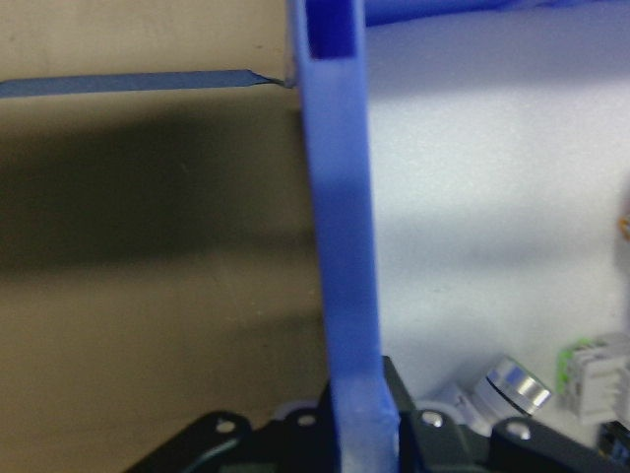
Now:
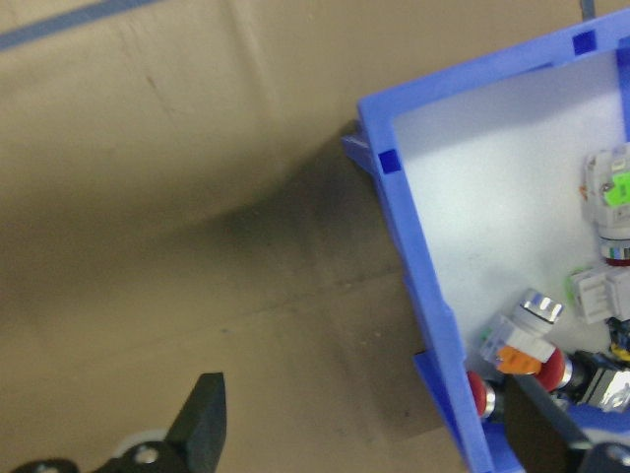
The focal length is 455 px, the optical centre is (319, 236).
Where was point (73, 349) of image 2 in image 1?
out of view
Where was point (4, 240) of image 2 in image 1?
out of view
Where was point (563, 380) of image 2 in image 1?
out of view
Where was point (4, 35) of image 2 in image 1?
out of view
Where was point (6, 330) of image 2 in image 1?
out of view
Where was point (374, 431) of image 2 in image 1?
out of view
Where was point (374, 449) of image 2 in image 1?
out of view
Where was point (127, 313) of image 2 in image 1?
out of view
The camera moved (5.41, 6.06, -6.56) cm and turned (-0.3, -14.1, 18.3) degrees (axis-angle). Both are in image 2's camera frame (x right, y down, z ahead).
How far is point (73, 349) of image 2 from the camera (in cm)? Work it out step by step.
Same point in image 1: out of view, so can't triangulate
Depth ≈ 34.2 cm
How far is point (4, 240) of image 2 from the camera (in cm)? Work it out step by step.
Same point in image 1: out of view, so can't triangulate
Depth ≈ 32.2 cm
